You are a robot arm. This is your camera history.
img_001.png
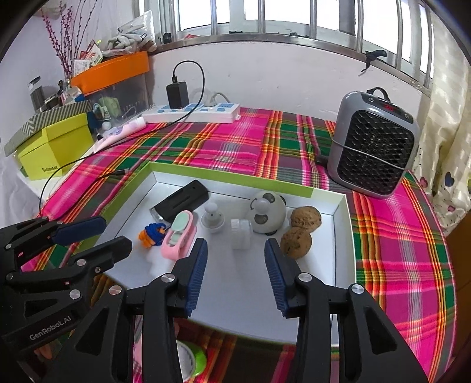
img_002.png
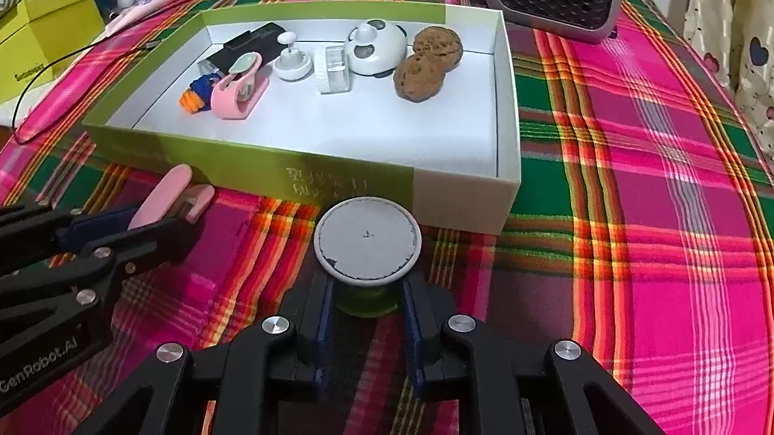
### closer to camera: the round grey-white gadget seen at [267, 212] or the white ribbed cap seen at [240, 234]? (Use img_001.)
white ribbed cap

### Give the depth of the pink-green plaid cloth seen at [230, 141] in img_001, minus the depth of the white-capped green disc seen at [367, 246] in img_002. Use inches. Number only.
8.0

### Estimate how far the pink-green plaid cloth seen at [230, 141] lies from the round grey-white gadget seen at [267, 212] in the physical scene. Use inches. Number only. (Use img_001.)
7.2

